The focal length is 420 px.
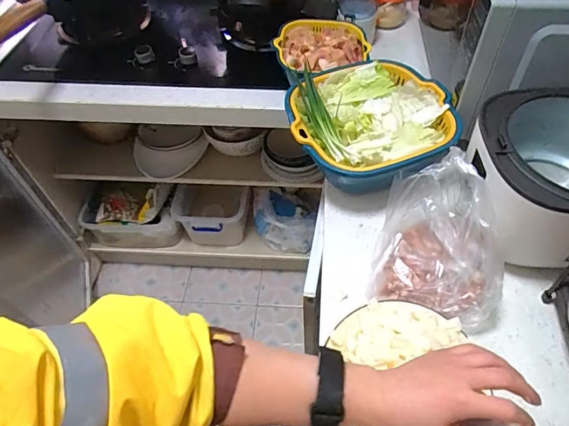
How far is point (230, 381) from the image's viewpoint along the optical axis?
34.1cm

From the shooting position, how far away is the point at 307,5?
928 mm

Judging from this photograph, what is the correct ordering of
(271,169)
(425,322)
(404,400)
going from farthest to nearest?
(271,169) > (425,322) > (404,400)

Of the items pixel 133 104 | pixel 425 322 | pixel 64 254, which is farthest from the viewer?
pixel 64 254

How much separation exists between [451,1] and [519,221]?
64.1 cm

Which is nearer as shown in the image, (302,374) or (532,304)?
(302,374)

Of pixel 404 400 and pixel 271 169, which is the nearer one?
pixel 404 400

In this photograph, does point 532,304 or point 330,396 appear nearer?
point 330,396

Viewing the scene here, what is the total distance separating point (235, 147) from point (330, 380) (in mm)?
853

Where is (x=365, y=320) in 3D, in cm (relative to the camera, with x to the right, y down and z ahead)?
(9.6, 12.7, 50.4)

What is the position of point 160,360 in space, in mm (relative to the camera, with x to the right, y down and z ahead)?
(-85, 102, 308)

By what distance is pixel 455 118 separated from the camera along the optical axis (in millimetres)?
636

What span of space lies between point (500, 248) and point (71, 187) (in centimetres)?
115.9

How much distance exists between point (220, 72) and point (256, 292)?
0.717 m

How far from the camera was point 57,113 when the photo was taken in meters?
0.868

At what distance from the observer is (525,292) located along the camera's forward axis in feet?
1.841

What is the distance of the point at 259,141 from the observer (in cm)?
111.8

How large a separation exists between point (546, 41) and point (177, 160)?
0.909 m

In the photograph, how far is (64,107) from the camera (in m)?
0.859

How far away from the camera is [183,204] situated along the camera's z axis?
1.391 m

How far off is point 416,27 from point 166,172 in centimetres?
74.0

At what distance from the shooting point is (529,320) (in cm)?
54.1

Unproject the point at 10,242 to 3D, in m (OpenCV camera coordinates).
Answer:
(-0.715, 0.074, 1.164)
